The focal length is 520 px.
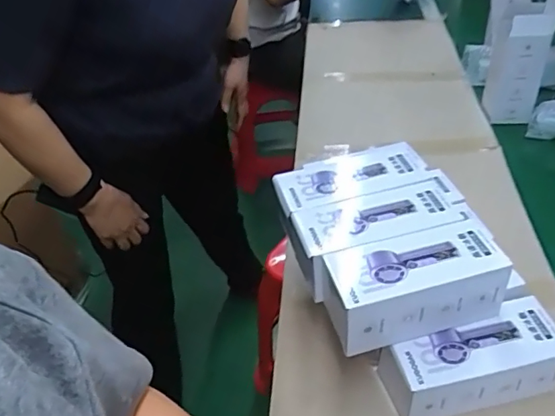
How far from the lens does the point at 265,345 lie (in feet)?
3.690

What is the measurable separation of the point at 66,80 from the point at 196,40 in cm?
19.7

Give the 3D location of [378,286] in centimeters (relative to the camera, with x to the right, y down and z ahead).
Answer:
(9.1, 7.0, 46.1)

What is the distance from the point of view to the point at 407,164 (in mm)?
603

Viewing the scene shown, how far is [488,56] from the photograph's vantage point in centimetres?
102.5

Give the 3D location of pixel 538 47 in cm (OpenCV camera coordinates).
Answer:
(46.1, -28.4, 89.6)

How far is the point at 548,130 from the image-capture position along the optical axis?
873mm

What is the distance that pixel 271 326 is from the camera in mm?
1120

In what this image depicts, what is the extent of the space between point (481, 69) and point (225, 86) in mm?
536

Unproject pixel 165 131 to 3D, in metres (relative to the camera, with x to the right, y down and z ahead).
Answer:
(-0.195, -0.133, 0.917)

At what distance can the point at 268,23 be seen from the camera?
5.669 feet

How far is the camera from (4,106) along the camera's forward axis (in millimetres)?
706

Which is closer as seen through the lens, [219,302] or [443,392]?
[443,392]

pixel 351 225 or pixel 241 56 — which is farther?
pixel 241 56

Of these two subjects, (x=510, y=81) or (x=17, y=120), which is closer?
(x=17, y=120)

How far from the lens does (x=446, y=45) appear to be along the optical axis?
116.6 cm

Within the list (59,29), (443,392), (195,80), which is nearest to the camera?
(443,392)

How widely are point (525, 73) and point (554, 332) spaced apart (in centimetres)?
65.5

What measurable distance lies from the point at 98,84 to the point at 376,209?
18.13 inches

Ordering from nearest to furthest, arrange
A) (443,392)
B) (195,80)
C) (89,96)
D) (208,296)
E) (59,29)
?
(443,392), (59,29), (89,96), (195,80), (208,296)

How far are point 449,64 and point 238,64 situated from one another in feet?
1.512

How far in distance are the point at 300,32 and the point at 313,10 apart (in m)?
0.082

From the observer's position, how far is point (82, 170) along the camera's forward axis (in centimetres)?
81.9
